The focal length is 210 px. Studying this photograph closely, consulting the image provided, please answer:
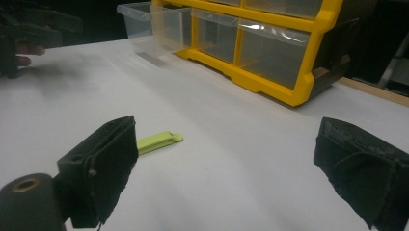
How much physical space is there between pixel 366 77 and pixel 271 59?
1487 millimetres

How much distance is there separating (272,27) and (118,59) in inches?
12.85

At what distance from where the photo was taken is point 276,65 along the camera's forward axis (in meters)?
0.311

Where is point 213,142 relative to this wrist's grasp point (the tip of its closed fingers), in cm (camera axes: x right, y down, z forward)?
(0.3, 2.3, 13.1)

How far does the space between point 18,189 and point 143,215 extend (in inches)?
5.05

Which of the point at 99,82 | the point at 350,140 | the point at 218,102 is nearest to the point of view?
the point at 350,140

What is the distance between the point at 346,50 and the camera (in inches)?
12.87

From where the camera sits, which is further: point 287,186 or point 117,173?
point 287,186

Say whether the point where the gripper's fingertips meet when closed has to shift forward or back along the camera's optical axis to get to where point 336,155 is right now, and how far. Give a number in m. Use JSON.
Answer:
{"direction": "back", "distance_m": 0.033}

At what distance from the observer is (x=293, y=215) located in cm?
17.3

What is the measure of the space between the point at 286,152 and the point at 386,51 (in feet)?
4.875

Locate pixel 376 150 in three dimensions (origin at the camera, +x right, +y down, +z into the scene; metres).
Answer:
(0.055, 0.011, 0.066)

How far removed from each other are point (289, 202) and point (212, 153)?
87 mm

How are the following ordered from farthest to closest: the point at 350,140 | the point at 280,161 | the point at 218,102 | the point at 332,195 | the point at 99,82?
the point at 99,82
the point at 218,102
the point at 280,161
the point at 332,195
the point at 350,140

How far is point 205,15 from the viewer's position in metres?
0.374

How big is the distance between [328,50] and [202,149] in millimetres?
222

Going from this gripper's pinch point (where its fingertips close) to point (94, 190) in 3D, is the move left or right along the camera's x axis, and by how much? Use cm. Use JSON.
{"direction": "left", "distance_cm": 4.2}

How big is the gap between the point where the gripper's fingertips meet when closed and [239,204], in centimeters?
9.9

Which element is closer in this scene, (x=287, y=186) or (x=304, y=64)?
(x=287, y=186)

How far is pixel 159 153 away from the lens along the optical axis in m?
0.227

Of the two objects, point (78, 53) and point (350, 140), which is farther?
point (78, 53)

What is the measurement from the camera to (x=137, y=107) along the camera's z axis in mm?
300

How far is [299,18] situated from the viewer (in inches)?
10.23

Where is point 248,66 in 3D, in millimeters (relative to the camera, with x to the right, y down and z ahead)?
(75, -83, 352)

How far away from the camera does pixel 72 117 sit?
27.6 cm

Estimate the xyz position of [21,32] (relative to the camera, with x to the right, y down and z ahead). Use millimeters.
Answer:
(-242, -112, 276)

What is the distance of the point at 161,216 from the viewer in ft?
0.558
